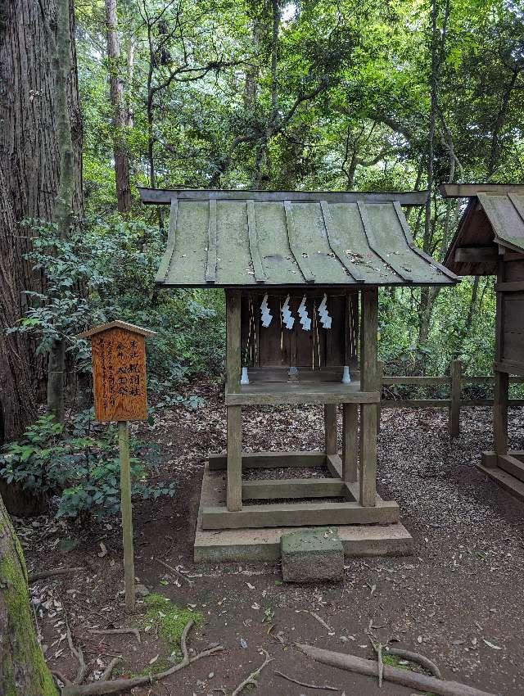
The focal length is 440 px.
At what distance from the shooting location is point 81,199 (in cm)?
552

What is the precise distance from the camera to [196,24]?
9.30m

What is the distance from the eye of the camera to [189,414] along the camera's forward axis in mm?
8477

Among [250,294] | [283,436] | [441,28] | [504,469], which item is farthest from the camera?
[441,28]

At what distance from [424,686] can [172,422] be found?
19.7ft

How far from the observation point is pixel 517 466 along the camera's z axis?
5.74 m

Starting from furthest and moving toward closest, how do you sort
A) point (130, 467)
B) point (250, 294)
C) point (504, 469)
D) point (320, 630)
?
1. point (504, 469)
2. point (250, 294)
3. point (130, 467)
4. point (320, 630)

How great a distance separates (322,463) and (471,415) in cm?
419

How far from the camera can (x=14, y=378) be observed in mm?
4539

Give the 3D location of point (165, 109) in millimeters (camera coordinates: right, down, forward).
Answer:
(-2137, -5303, 9680)

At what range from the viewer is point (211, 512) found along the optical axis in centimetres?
440

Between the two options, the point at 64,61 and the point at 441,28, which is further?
the point at 441,28

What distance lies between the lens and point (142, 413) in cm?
344

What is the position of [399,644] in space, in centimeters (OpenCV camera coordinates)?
(99, 215, 316)

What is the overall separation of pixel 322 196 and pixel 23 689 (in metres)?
4.65

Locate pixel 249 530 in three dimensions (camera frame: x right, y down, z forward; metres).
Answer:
(-0.13, 1.85, 4.42)

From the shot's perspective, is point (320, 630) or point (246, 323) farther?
point (246, 323)

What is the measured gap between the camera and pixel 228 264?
4.06 m

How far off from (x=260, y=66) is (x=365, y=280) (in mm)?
8610

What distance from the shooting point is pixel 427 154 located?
33.6 ft

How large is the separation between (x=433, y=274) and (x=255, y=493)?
124 inches

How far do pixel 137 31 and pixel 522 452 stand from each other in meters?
11.6

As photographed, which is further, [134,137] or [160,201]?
[134,137]
